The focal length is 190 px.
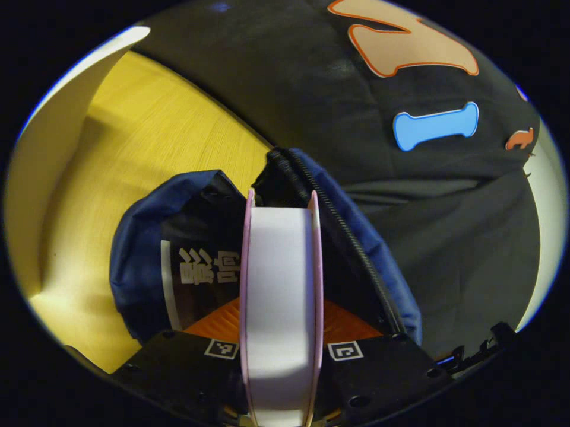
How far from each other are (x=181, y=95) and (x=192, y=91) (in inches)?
1.56

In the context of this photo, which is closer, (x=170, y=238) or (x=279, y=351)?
(x=279, y=351)

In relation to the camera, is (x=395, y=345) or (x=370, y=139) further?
(x=370, y=139)

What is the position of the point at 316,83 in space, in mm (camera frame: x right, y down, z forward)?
(60, -281, 278)

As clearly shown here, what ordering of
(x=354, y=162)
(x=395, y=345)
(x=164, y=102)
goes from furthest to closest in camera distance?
(x=354, y=162) > (x=164, y=102) > (x=395, y=345)

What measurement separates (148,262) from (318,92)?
418 mm

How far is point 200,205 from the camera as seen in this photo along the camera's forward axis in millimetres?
218

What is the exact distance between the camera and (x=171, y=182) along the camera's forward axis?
17.2 cm

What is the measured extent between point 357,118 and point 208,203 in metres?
0.37

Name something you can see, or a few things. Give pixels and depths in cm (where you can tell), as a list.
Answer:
- pink-covered book (281,267): 8.1 cm
- yellow table (154,148): 22.7 cm
- dark book (195,267)
- white bookshelf (59,142)
- blue schoolbag (142,237): 16.3 cm

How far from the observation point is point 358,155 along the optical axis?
0.48 metres

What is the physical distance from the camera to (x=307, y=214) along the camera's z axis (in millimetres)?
94

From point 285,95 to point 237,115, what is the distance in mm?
158

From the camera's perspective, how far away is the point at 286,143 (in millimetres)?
478

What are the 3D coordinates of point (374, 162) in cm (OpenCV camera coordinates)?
(26.4, -17.3, 49.8)

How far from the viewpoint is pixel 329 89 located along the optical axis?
11.36 inches

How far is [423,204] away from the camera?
598 mm

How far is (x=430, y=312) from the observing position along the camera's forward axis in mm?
512
